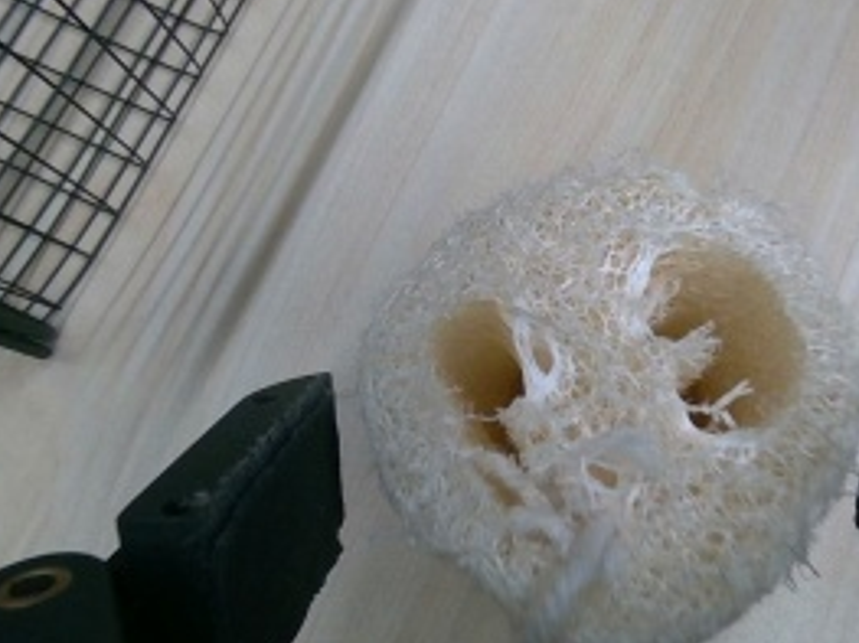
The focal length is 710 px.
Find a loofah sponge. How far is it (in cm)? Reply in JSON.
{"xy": [615, 416], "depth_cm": 8.3}
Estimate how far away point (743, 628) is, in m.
0.157
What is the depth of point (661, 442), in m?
0.082
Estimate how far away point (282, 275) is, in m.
0.166
